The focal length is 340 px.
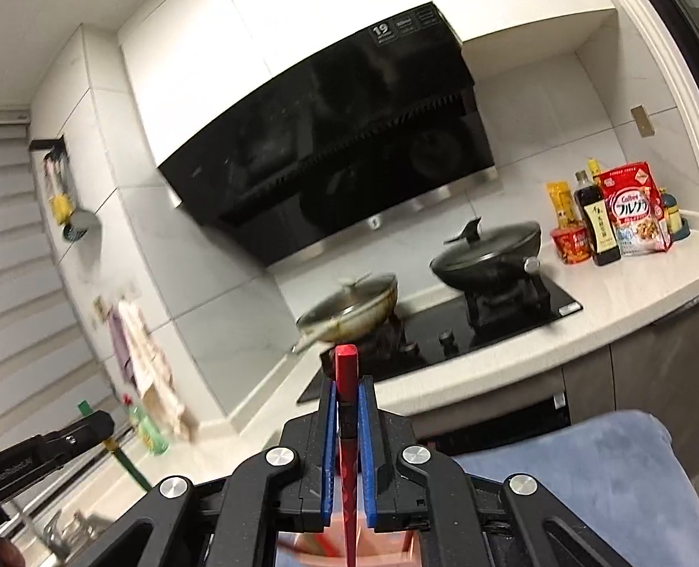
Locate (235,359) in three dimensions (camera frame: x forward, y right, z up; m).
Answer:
(0.976, -0.342, -0.224)

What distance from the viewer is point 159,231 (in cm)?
87.3

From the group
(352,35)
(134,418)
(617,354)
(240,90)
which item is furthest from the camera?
(134,418)

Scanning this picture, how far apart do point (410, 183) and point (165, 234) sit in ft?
2.484

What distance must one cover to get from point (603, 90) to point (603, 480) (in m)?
1.218

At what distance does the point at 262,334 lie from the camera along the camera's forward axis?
115.1 cm

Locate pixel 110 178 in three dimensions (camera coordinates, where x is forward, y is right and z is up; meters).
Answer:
(0.760, -0.663, 0.304)

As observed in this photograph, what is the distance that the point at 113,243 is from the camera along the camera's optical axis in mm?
803

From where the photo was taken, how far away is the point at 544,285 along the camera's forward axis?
0.774 metres

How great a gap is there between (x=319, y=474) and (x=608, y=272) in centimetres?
95.6

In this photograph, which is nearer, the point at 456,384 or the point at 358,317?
the point at 456,384

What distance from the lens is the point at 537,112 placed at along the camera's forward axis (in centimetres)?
96.4

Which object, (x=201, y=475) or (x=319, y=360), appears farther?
(x=319, y=360)

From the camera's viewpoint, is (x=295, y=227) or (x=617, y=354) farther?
(x=295, y=227)

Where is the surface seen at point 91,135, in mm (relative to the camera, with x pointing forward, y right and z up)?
(746, -768, 462)

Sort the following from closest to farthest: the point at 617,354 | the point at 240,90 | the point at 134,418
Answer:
the point at 617,354
the point at 240,90
the point at 134,418

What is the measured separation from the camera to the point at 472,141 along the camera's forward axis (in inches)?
36.74

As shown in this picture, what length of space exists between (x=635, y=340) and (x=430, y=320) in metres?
0.615

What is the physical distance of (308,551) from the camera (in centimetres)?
29.8

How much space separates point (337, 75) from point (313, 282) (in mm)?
783

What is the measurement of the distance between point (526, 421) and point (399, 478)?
2.391 ft

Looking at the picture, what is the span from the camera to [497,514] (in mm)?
59

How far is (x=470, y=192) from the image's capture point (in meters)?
1.100
